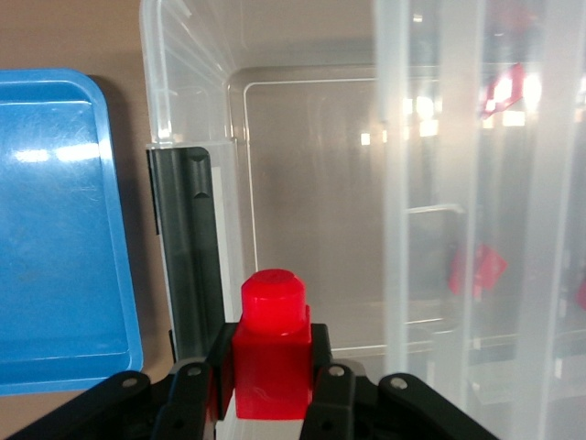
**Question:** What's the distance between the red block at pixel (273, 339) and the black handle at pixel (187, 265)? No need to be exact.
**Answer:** 10 cm.

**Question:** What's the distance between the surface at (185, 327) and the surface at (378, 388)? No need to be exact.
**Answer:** 15 cm.

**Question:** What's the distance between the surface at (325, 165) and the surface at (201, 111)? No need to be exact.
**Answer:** 16 cm.

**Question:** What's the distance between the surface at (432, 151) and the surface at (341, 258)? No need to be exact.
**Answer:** 15 cm.

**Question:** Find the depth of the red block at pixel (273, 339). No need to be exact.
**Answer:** 14 cm.

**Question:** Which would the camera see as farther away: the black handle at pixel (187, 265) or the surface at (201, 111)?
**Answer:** The surface at (201, 111).

